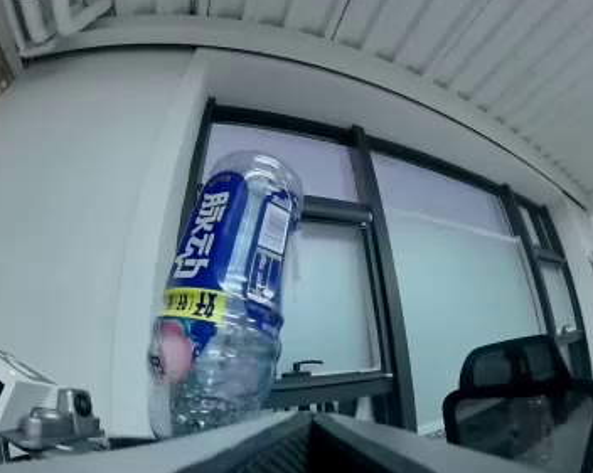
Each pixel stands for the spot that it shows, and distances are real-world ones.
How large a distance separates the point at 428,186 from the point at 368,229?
2.659 ft

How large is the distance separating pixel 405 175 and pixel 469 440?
155.6cm

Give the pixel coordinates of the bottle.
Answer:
[224,295]

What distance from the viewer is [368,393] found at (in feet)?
2.888

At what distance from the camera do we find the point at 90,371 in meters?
0.594

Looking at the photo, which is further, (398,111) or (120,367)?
(398,111)

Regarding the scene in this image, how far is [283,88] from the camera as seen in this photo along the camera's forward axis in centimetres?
138.2

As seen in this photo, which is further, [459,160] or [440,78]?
[459,160]

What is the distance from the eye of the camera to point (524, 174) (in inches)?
72.10

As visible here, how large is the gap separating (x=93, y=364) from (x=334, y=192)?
1.296m

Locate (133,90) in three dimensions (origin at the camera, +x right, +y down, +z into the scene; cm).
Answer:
(-75.8, -71.8, 106.4)

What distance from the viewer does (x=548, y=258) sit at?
175.2cm

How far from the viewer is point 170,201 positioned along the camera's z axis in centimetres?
83.1

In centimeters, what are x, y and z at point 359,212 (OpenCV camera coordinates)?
(30.9, -12.1, 124.4)

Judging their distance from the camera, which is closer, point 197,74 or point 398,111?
point 197,74

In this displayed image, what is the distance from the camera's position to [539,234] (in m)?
2.094

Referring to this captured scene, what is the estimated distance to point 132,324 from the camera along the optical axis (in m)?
0.598

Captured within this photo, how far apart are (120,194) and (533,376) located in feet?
4.764
